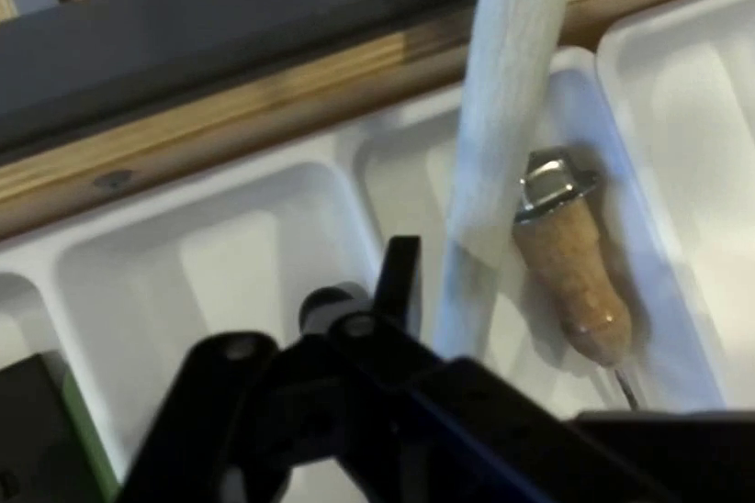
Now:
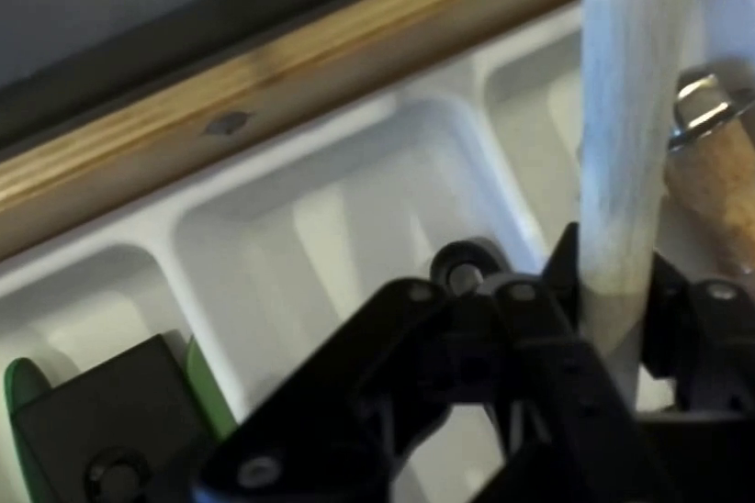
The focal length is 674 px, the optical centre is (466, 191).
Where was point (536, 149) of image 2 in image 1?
[411, 206]
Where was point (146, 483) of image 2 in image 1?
[11, 496]
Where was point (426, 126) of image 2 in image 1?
[308, 181]
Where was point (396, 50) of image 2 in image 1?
[274, 124]
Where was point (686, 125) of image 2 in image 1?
[536, 201]
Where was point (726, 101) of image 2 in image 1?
[571, 183]
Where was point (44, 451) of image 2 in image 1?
out of view
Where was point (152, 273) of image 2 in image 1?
[34, 298]
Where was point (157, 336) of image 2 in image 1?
[36, 355]
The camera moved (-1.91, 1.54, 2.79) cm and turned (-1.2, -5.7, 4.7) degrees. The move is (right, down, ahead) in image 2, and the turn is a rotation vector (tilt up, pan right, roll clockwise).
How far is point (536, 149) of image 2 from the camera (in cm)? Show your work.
Match in image 1: (411, 206)
Lens distortion: small
Without the rotation = (411, 206) rotated by (1.2, 5.7, -4.7) degrees = (479, 194)
Shift in x = 479 - 536 = -57 px
Pixels from centre = 479 - 466 = 13 px
Depth = (focal length × move right - pixels from centre × move ahead) / shift = (674 × (-1.91) - 13 × 2.79) / (-57) = (-1287.34 - 36.27) / (-57) = -1323.61 / (-57) = 23.2 cm
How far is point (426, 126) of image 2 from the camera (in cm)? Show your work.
Match in image 1: (308, 181)
Lens distortion: small
Without the rotation = (308, 181) rotated by (1.2, 5.7, -4.7) degrees = (376, 177)
Shift in y = 177 - 126 = 51 px
Pixels from centre = 177 - 191 = -14 px
Depth = (focal length × move down - pixels from centre × move ahead) / shift = (674 × 1.54 - (-14) × 2.79) / 51 = (1037.96 - (-39.06)) / 51 = 1077.02 / 51 = 21.1 cm
